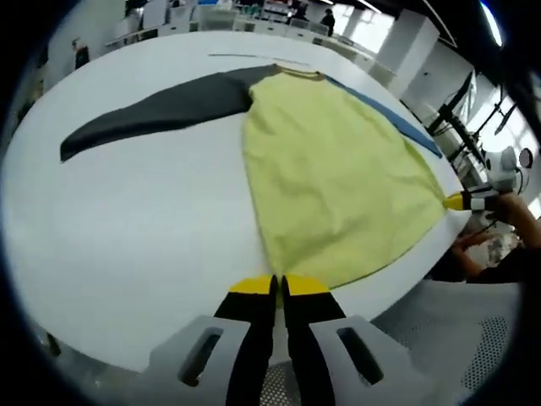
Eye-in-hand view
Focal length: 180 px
From the camera, how far is the white desk at <127, 229>?
109 mm

What depth would a depth sensor at the camera report for the shirt at <337, 178>?
184 mm

Determine the distance from the spot at pixel <228, 105> to the shirt at <337, 178>.
166 mm

